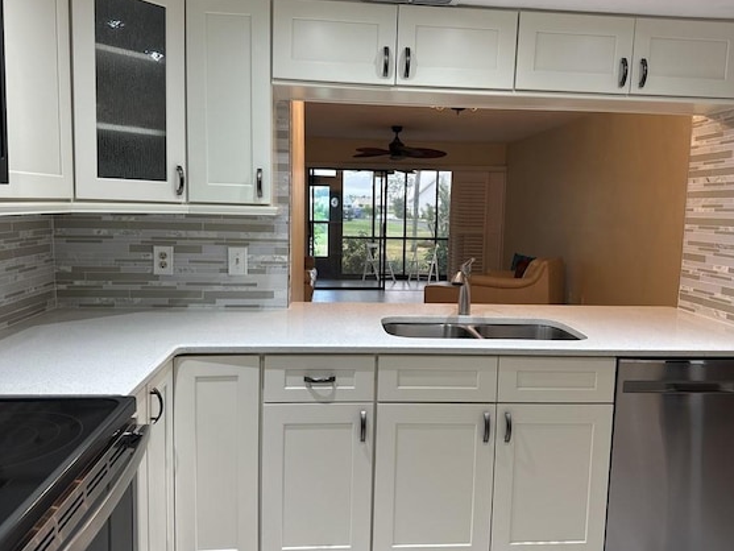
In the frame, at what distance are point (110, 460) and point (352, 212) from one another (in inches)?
308

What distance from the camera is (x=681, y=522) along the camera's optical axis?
2.01 m

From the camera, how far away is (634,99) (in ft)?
6.89

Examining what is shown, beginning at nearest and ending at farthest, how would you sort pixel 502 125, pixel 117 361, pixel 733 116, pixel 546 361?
pixel 117 361, pixel 546 361, pixel 733 116, pixel 502 125

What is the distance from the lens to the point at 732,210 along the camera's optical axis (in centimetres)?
225

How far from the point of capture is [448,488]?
1.96 metres

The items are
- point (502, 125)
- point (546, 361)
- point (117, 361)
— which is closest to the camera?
point (117, 361)

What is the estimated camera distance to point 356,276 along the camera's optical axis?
9108 mm

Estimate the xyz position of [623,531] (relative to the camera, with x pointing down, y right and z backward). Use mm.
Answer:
(921, 924, -2005)

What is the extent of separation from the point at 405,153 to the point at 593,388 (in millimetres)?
4879

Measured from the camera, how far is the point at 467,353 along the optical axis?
1.88 meters

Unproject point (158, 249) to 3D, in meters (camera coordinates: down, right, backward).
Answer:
(-0.11, -0.87, -2.34)

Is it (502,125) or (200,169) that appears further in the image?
(502,125)

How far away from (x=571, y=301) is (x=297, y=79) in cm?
445

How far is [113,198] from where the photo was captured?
1.84m

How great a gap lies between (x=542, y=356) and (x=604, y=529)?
689 mm

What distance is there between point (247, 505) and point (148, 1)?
173 cm

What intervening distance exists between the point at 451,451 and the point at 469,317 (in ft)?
2.10

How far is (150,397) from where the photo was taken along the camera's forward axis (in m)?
1.61

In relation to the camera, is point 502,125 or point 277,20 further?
point 502,125

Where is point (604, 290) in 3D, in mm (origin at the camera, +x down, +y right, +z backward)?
(132, 2084, -4865)

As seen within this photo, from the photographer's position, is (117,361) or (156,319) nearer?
(117,361)

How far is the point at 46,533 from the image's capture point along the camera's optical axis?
0.91 meters
